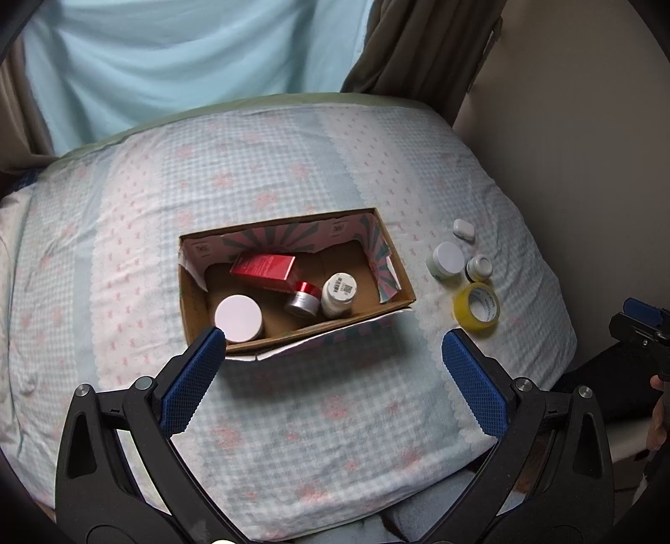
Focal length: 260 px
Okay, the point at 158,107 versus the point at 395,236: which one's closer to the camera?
The point at 395,236

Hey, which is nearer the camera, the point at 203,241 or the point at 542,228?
The point at 203,241

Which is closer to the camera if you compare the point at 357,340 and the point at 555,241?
The point at 357,340

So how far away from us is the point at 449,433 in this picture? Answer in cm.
34.2 centimeters

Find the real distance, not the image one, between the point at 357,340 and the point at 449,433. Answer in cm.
24.7 centimeters

